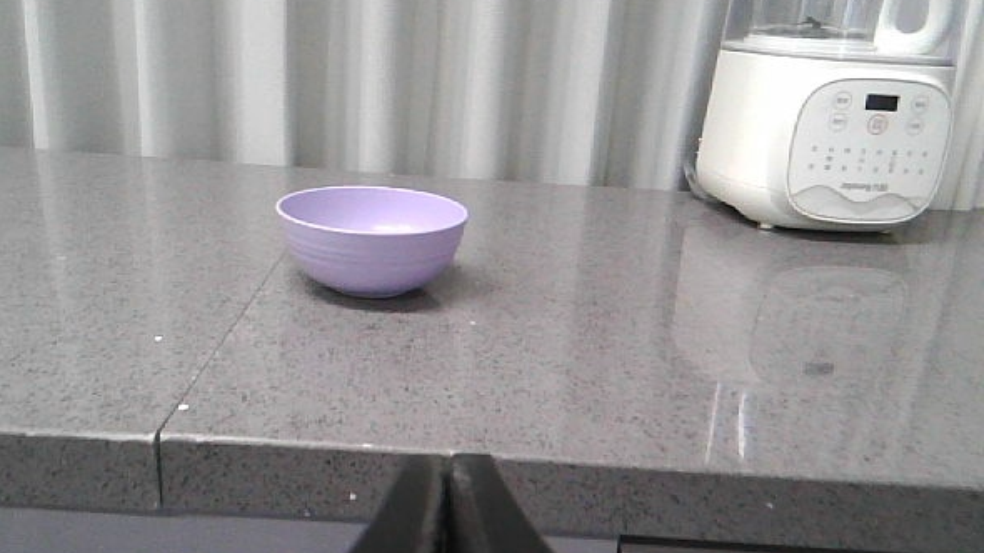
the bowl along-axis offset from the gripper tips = 405mm
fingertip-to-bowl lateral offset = left 48mm
